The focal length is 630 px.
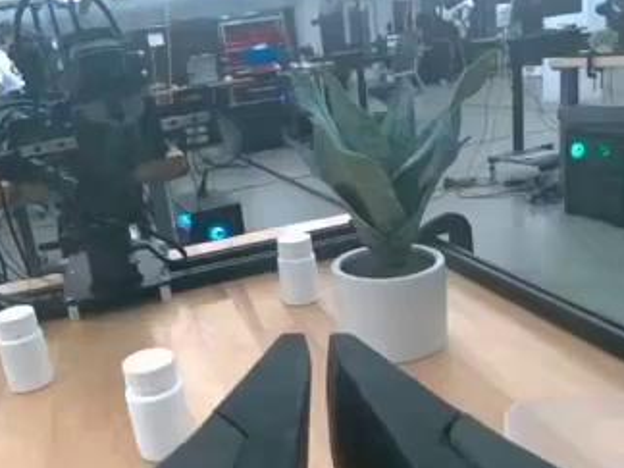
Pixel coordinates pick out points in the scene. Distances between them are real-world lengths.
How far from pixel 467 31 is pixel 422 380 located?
15.522 feet

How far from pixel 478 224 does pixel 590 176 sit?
64.9 centimetres

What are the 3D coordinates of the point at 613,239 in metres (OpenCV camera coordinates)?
(1.546, 0.035, 3.338)

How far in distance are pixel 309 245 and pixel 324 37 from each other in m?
4.31

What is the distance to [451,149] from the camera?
48.0 centimetres

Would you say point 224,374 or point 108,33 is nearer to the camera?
point 224,374

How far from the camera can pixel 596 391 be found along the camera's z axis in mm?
448

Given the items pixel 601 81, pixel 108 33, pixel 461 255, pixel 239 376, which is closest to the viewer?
pixel 239 376

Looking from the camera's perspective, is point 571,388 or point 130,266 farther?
point 130,266

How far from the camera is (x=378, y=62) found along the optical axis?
4.82 metres

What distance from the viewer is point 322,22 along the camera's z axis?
4679 mm

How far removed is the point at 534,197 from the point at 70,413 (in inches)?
160.29

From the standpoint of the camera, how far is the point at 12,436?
46.1 centimetres

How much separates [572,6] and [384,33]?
1.27 meters

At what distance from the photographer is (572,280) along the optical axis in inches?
114.06

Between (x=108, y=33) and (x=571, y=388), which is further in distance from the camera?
(x=108, y=33)

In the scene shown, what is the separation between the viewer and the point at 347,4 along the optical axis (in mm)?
4676

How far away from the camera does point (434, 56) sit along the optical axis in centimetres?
486.2

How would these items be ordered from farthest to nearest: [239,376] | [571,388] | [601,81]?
[601,81] → [239,376] → [571,388]

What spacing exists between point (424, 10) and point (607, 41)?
1382mm

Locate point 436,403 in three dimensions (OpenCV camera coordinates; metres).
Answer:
(0.015, 0.021, 0.076)

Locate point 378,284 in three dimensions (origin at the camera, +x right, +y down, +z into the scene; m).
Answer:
(0.051, 0.040, 0.498)

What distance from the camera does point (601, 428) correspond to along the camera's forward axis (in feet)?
1.34
